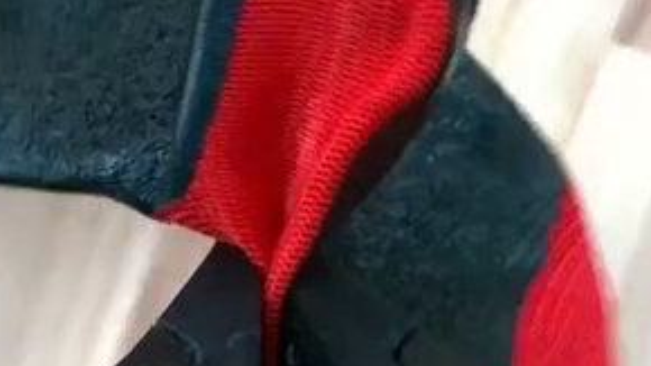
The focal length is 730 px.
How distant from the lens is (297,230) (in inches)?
3.53

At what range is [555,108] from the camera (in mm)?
286

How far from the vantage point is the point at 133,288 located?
230 millimetres

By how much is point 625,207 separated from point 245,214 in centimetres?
24.5

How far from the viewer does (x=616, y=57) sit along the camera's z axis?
29.3 centimetres

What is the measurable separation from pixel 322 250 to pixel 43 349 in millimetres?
162

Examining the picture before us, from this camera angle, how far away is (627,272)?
31.5 cm

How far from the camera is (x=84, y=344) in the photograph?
0.743ft

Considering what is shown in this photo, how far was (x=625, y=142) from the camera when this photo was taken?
0.993 feet

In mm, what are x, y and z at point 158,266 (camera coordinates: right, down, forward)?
(-55, 27, 232)

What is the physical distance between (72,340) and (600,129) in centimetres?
20.9

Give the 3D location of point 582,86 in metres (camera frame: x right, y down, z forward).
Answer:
(0.093, -0.036, 0.289)

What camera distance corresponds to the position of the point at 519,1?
27.2 cm

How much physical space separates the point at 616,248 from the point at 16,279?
0.228 meters

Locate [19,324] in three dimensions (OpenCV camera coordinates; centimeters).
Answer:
(-9.6, 4.5, 21.6)

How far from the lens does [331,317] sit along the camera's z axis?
3.10 inches
